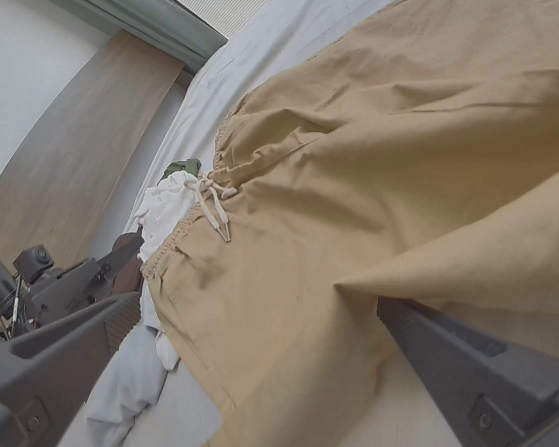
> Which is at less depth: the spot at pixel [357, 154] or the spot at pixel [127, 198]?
the spot at pixel [357, 154]
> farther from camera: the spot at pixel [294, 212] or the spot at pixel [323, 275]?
the spot at pixel [294, 212]
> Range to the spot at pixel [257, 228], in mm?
about 272 mm
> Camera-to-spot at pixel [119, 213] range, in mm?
about 861 mm
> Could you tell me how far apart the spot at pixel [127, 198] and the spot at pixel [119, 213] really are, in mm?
about 67 mm
